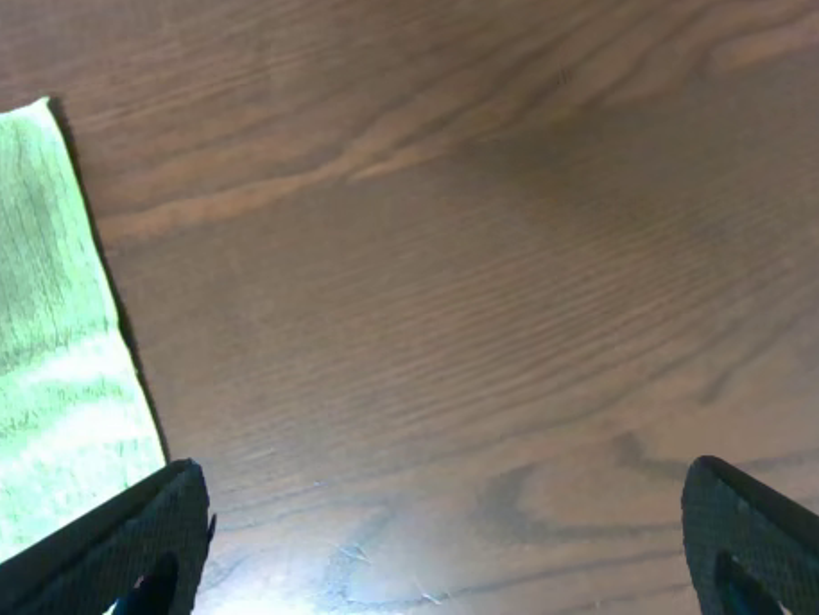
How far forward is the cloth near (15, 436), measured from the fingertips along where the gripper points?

17.9 centimetres

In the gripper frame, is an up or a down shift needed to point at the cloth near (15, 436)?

Down

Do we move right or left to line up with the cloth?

Left

